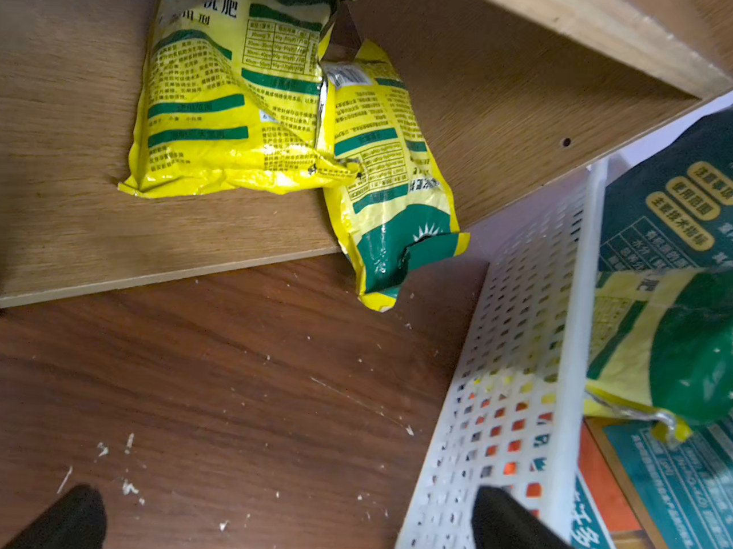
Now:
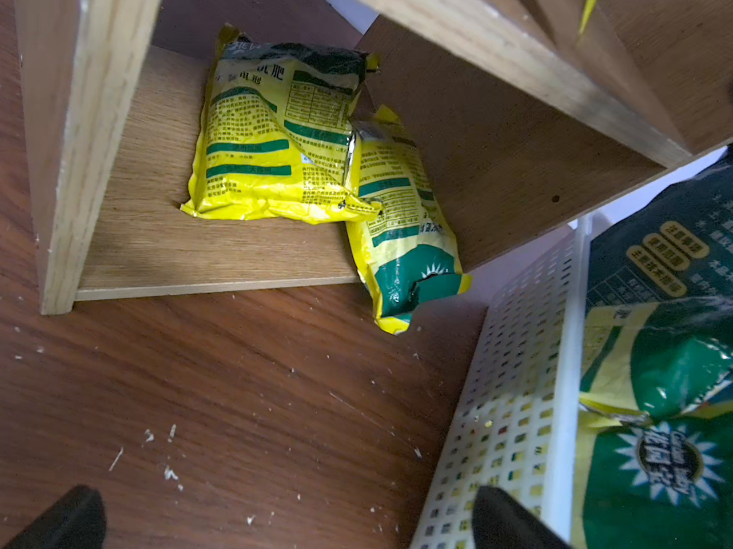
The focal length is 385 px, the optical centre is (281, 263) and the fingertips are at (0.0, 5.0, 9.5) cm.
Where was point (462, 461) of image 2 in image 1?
[457, 442]
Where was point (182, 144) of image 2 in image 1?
[120, 106]
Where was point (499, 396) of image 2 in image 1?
[498, 370]
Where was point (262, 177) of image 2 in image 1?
[214, 143]
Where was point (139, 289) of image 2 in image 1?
[75, 289]
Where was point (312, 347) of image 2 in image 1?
[290, 329]
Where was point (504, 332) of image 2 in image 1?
[505, 295]
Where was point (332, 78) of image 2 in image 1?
[297, 11]
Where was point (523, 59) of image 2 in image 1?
out of view
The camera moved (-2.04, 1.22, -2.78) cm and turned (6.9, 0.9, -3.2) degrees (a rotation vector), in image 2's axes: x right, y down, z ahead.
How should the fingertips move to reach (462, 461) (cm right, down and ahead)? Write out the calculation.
Same point in image 1: (457, 442)
Lens distortion: small
Corrected for the turn = (457, 442) rotated by (-6.9, -0.9, 3.2) degrees = (449, 511)
Shift in y = 511 - 461 = 50 px
Pixels from centre = 511 - 263 = 248 px
Depth = (focal length × move down - pixels from centre × move ahead) / shift = (385 × 1.22 - 248 × (-2.78)) / 50 = (469.7 - (-689.44)) / 50 = 1159.14 / 50 = 23.2 cm
Right of the camera ≈ 11.0 cm
Down from the camera ≈ 11.2 cm
From the fingertips = (right, down, depth) - fingertips = (11.0, 11.2, 23.2) - (0.0, 5.0, 9.5) = (11.0, 6.2, 13.7) cm
If I closed now, would that point be between the fingertips? no
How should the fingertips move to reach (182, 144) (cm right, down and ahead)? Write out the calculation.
Same point in image 1: (120, 106)
Lens distortion: small
Corrected for the turn = (120, 106) rotated by (-6.9, -0.9, 3.2) degrees = (127, 149)
Shift in x = 127 - 182 = -55 px
Pixels from centre = 127 - 281 = -154 px
Depth = (focal length × move right - pixels from centre × move ahead) / shift = (385 × (-2.04) - (-154) × (-2.78)) / (-55) = (-785.4 - 428.12) / (-55) = -1213.52 / (-55) = 22.1 cm
Right of the camera ≈ -5.7 cm
Down from the camera ≈ -6.4 cm
From the fingertips = (right, down, depth) - fingertips = (-5.7, -6.4, 22.1) - (0.0, 5.0, 9.5) = (-5.7, -11.4, 12.6) cm
If I closed now, would that point be between the fingertips? no
